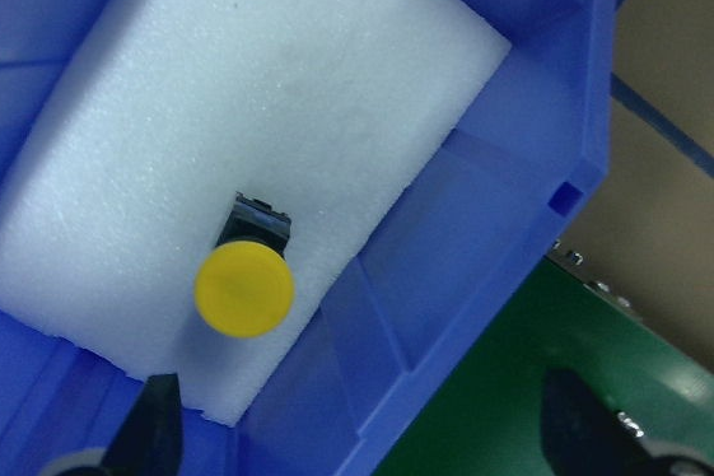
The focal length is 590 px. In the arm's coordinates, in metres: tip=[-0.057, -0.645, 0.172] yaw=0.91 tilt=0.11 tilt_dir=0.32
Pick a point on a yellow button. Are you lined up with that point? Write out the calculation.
Yellow button: pixel (243, 289)
Spot straight below the gripper: (310, 238)
Gap right in the picture ≈ -0.031 m
Gap up in the picture ≈ 0.005 m (measured in the arm's xy plane; from this camera angle, the point appears below the landing spot)
Picture right, in the arm's axes = (cos(yaw), sin(yaw)) = (cos(0.91), sin(0.91)) = (0.614, 0.790)
Picture up, in the arm's axes = (-sin(yaw), cos(yaw)) = (-0.790, 0.614)
Move = gap right × picture right + gap up × picture up = -0.031 × (0.614, 0.790) + 0.005 × (-0.790, 0.614) = (-0.023, -0.021) m
Goal = tip + move = (-0.057, -0.645) + (-0.023, -0.021) = (-0.080, -0.666) m
Length of the move = √((-0.023)² + (-0.021)²) = 0.031 m
Lined up (within 0.02 m)? 0.031 ≥ 0.02, so no
